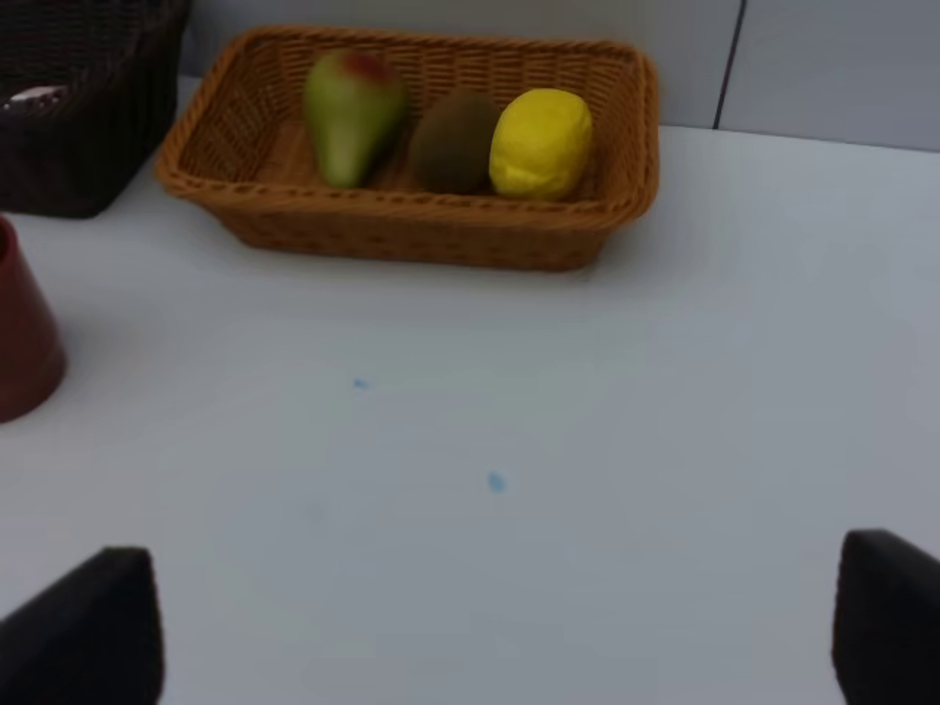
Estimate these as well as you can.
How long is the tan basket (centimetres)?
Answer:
Probably 29.4 cm.
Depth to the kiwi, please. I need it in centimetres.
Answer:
That's 55.9 cm.
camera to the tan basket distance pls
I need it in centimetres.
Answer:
59.8 cm from the camera.
